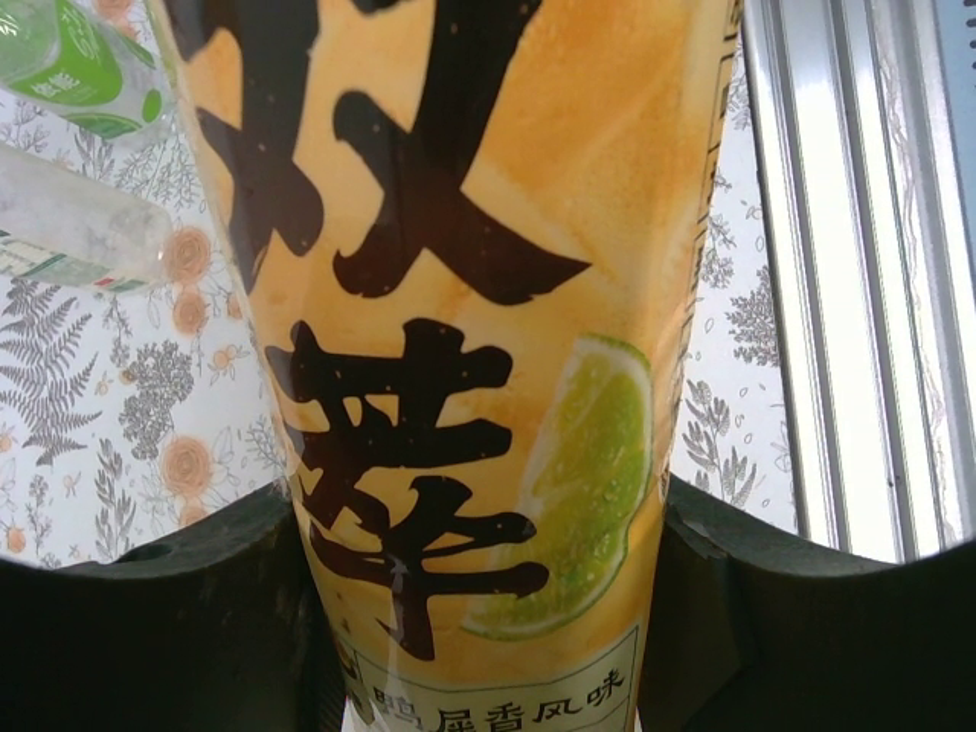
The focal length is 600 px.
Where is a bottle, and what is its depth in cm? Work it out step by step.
Pixel: (77, 232)
Endpoints: (68, 285), (87, 178)
Apparent size = √((87 - 68)² + (285 - 178)²) = 109 px
Actual size ≈ 6.7 cm
Depth = focal length × actual size / apparent size = 600 × 6.7 / 109 = 36.9 cm
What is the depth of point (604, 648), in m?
0.084
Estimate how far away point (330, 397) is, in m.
0.063
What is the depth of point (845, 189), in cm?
31.3
